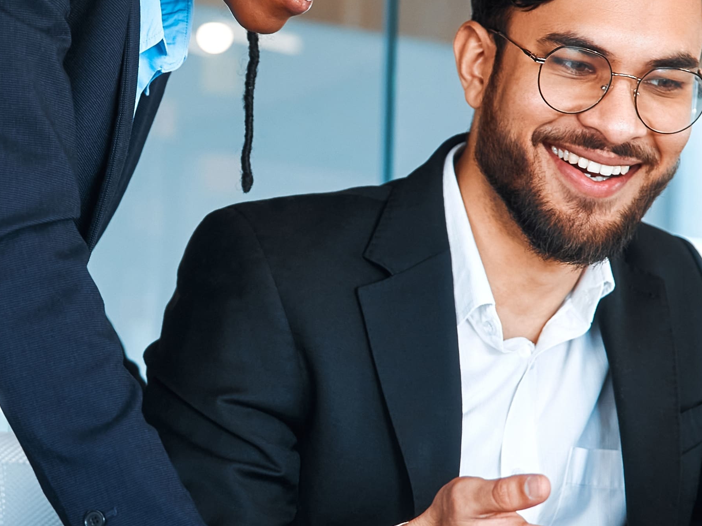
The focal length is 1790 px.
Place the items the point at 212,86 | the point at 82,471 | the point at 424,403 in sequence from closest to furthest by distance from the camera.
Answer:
the point at 82,471
the point at 424,403
the point at 212,86

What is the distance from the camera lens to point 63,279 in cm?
118

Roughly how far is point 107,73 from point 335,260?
21.5 inches

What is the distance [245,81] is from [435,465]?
490 millimetres

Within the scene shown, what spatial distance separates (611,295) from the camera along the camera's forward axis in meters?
1.91

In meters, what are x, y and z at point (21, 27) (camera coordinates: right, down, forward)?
(-0.23, -0.16, 1.21)

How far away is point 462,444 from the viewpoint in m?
1.80

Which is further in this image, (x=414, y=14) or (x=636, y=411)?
(x=414, y=14)

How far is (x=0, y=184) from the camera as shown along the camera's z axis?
1.18 metres

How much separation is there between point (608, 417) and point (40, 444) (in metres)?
0.86

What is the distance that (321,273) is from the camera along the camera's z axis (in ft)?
5.92

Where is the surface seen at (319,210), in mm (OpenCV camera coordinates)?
(-34, -55, 1871)

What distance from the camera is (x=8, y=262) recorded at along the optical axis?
3.85 feet

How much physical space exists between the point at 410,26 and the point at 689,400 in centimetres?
196

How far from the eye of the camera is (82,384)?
3.82 feet

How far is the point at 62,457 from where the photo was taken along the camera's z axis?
1159 millimetres

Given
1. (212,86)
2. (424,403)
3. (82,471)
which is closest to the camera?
(82,471)

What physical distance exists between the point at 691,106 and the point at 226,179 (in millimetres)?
1796

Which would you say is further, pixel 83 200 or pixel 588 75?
pixel 588 75

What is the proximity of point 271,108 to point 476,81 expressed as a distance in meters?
1.65

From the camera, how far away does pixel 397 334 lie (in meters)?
1.79

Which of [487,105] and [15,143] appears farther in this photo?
[487,105]

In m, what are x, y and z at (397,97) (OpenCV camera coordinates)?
(0.10, -0.34, 3.72)
